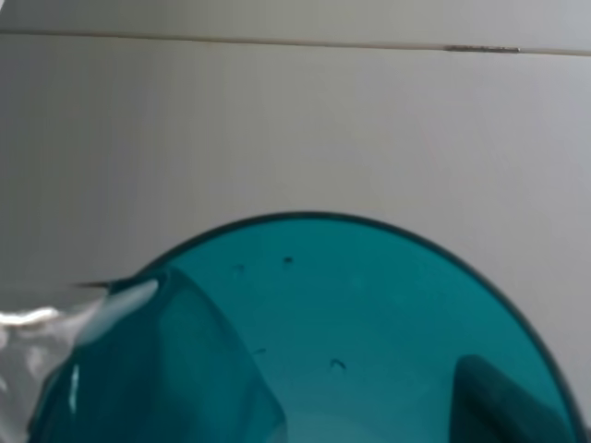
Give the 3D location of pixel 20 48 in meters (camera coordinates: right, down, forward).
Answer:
(-0.182, -0.115, 0.374)

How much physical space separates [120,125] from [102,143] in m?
0.016

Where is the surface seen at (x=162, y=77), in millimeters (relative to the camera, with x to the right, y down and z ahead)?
(-87, -94, 367)

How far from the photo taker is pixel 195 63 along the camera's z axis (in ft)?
1.215

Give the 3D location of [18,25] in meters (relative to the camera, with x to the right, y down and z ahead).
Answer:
(-0.188, -0.133, 0.382)

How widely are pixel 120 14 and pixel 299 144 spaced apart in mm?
154

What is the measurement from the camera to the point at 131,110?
35.9cm

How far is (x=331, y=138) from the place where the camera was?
13.96 inches

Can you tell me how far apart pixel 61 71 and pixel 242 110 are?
4.76 inches

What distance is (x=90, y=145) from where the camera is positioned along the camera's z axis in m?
0.352

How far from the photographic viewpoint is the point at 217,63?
0.370 metres

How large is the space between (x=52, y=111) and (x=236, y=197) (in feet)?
0.435

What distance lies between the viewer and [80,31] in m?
0.380

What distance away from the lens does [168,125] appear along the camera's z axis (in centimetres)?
35.6

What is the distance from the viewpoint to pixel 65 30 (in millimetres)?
380

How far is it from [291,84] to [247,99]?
30 mm

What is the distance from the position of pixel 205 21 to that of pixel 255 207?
0.450 feet

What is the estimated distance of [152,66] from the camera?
36.9 centimetres
